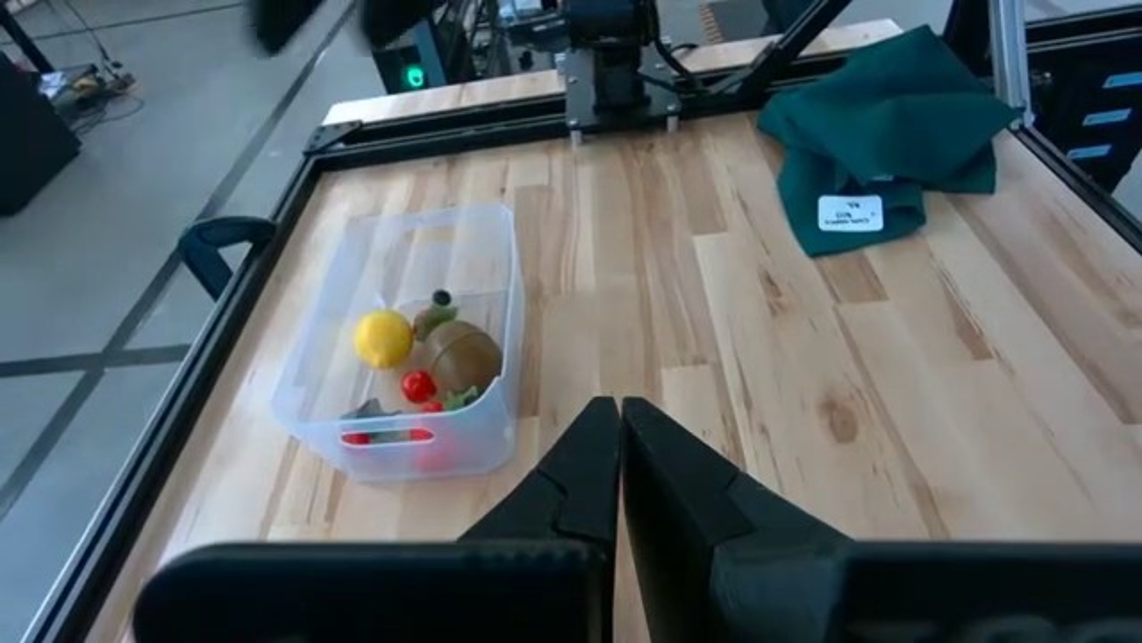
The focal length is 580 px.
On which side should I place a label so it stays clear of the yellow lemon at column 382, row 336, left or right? Right.
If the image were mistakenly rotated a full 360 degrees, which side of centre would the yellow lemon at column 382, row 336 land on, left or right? Left.
